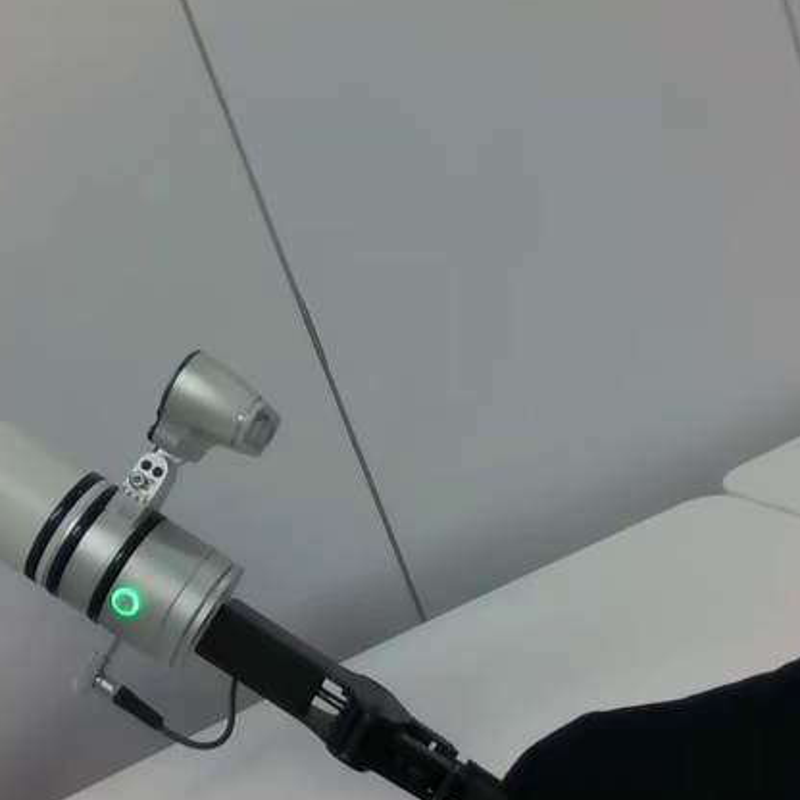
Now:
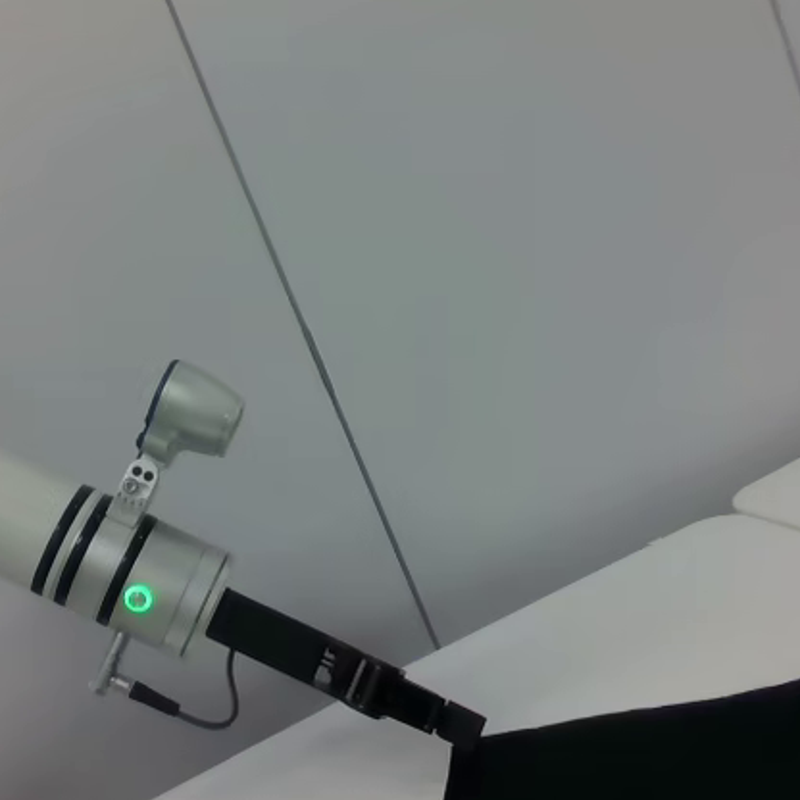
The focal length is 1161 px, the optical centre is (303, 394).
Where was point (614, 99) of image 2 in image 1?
[616, 80]
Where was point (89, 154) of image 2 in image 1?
[90, 125]
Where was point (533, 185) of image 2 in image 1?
[533, 165]
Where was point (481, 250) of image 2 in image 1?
[480, 230]
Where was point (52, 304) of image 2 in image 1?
[51, 275]
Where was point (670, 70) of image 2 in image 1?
[673, 52]
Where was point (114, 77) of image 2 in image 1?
[116, 48]
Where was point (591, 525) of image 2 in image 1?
[582, 506]
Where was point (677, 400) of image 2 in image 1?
[671, 384]
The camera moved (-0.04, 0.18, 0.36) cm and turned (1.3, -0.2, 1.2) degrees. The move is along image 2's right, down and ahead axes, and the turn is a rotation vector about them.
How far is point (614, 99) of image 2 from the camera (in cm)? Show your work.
In image 1: (616, 80)
Lens distortion: small
Without the rotation = (616, 80) rotated by (-1.3, 0.2, -1.2) degrees = (612, 101)
Disparity in x = 612 - 614 = -2 px, too small to triangulate
Depth: about 81.2 cm
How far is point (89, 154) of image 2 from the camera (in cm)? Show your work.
In image 1: (90, 125)
Lens distortion: small
Without the rotation = (90, 125) rotated by (-1.3, 0.2, -1.2) degrees = (90, 157)
Disparity in y = 157 - 154 = 3 px, too small to triangulate
Depth: about 74.3 cm
